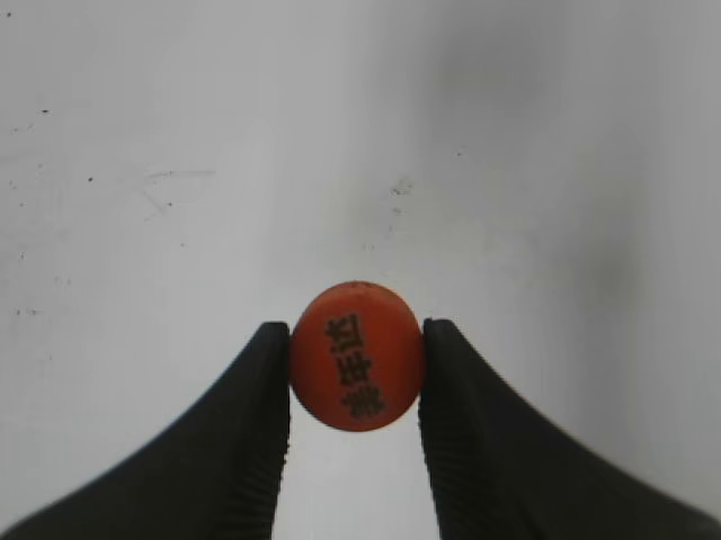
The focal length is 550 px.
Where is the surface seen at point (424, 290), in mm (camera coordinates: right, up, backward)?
(24, -16, -219)

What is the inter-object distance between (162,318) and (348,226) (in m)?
0.088

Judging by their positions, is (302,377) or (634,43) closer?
(302,377)

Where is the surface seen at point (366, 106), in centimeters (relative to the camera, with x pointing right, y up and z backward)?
(0.1, 5.7, -21.9)

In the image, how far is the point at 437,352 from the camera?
0.332 ft

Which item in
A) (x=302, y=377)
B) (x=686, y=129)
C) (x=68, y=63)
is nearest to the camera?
(x=302, y=377)

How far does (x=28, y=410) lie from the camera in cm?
24.1

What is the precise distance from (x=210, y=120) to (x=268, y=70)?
0.104ft

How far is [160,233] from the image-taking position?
0.232 m

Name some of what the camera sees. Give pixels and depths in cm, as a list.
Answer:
- cap (357, 354): 11.3 cm

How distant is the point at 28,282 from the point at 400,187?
0.164 meters

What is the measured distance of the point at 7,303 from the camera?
24.0 centimetres

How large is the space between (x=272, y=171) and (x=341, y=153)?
30 mm

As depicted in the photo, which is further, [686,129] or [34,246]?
[34,246]

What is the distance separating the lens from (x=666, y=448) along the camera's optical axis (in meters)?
0.210

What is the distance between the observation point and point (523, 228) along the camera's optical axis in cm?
21.4

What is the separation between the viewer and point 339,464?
22.5 cm

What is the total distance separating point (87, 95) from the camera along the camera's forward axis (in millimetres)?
233
